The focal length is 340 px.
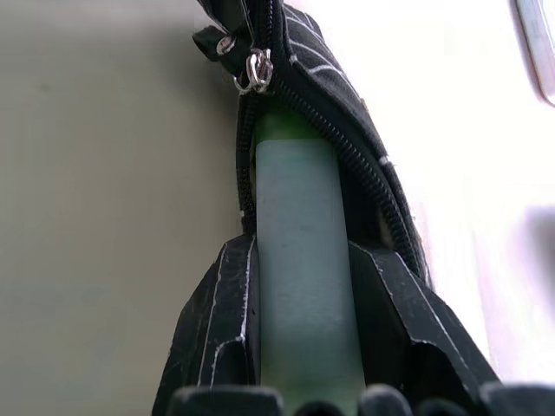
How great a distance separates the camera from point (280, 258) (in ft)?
0.275

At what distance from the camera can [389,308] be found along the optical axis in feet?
0.208

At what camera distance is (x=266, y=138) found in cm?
9.6

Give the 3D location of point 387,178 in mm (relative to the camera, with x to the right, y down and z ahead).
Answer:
(29, -7, 88)

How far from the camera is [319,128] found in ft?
0.285

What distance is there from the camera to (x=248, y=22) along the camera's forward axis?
8.8 cm

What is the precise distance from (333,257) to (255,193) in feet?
0.117

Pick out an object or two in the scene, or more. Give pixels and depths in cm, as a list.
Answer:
- highlighter (299,261): 8.2 cm

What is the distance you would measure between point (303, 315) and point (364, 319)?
0.52 inches

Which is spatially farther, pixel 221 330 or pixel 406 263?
pixel 406 263

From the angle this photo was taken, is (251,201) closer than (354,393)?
No

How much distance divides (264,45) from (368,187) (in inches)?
1.76

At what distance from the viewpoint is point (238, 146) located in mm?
106

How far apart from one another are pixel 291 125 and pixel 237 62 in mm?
23

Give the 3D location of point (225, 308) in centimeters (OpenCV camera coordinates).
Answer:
(-0.9, 1.8, 6.3)

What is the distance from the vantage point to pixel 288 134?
0.306ft

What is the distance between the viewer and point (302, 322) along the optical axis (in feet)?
0.249

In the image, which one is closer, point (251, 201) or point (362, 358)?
point (362, 358)
